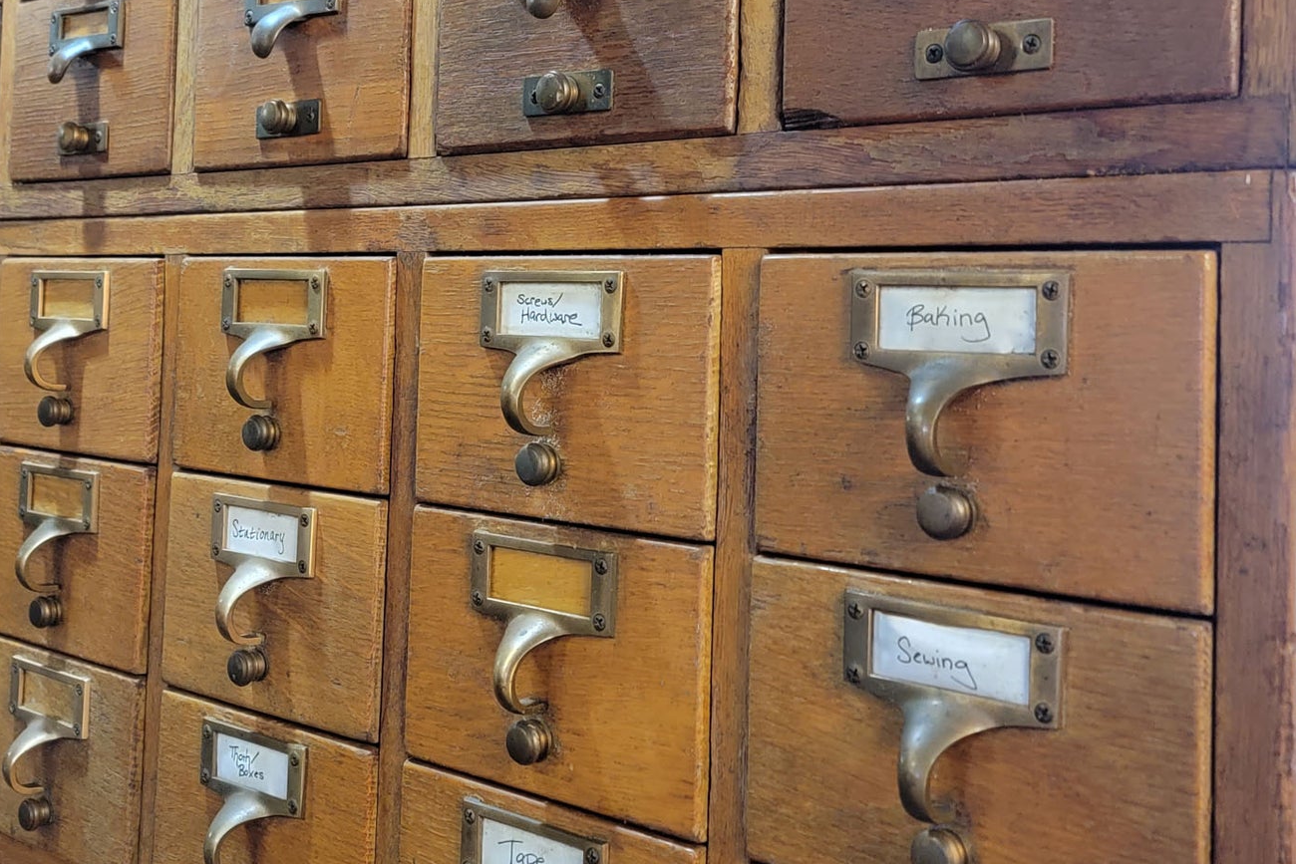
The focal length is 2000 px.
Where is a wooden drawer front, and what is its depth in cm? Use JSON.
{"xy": [999, 441], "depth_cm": 68.0}
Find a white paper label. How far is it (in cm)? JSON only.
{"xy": [953, 657], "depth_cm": 68.5}
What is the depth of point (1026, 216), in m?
0.682
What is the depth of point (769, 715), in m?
0.736
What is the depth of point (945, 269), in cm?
69.6
